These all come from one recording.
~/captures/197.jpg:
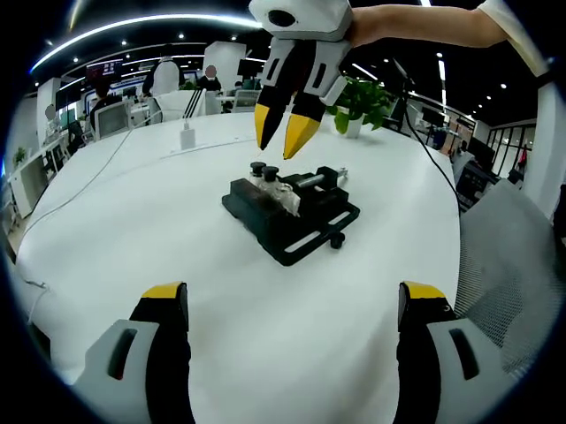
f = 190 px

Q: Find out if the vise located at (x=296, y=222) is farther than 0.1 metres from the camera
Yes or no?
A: yes
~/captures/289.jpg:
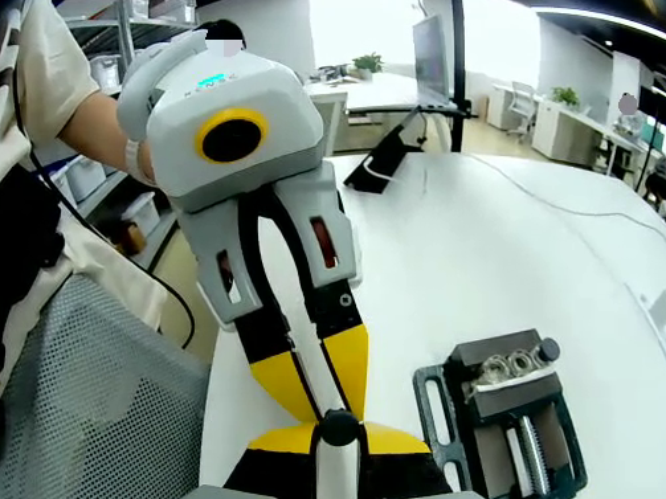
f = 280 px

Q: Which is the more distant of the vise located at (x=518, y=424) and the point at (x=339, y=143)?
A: point at (x=339, y=143)
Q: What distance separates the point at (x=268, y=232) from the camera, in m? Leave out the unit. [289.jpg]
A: 0.402
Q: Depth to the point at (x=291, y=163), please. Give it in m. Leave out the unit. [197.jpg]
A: 0.391
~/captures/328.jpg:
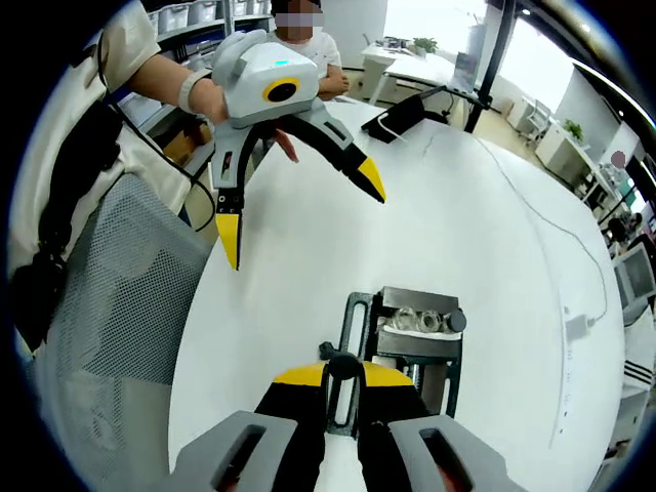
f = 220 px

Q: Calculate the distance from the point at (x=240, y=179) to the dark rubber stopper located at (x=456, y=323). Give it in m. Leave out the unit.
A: 0.220
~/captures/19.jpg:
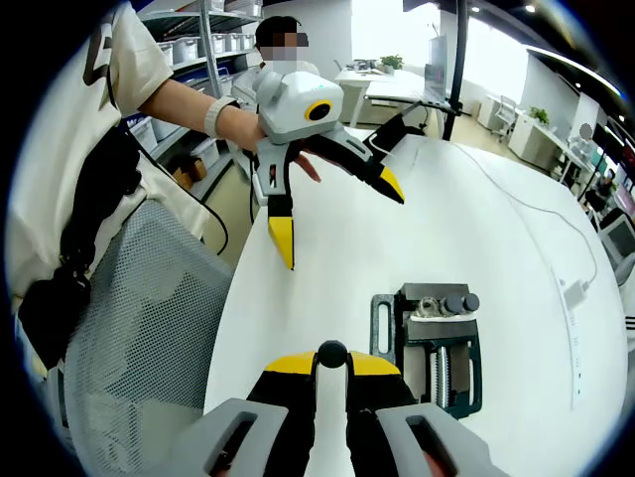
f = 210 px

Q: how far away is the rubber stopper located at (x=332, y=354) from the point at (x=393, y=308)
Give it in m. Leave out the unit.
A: 0.131
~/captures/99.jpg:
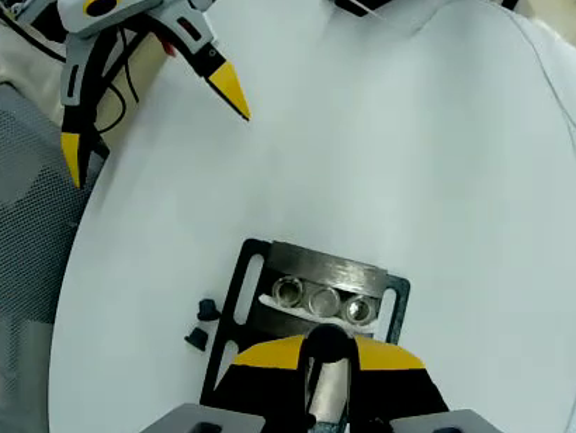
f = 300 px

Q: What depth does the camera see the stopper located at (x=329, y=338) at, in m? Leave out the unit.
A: 0.119
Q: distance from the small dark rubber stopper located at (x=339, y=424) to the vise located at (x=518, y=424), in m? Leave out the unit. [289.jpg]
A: 0.142
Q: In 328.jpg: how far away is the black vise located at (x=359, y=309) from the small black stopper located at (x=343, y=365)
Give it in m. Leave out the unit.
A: 0.112
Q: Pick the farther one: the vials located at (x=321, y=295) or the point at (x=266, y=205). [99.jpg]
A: point at (x=266, y=205)
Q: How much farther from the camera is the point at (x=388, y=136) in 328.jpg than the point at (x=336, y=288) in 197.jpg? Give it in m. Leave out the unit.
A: 0.223
